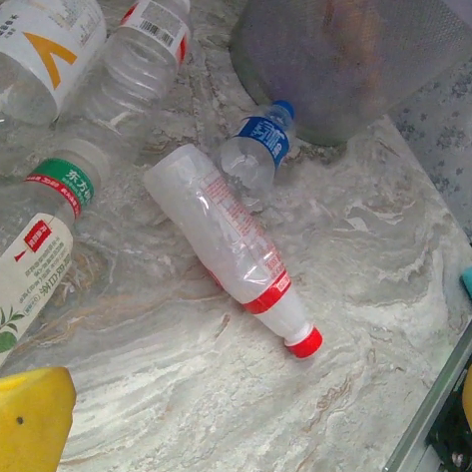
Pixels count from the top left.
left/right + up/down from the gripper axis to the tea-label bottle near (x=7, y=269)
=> Left 13.5 centimetres, down 2.9 centimetres.
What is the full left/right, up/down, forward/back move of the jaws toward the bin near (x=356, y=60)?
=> Right 8.6 centimetres, up 6.6 centimetres, forward 34.5 centimetres.
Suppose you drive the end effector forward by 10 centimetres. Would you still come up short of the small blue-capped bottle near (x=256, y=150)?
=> Yes.
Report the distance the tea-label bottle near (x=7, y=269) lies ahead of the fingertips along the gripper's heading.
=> 10.5 centimetres.
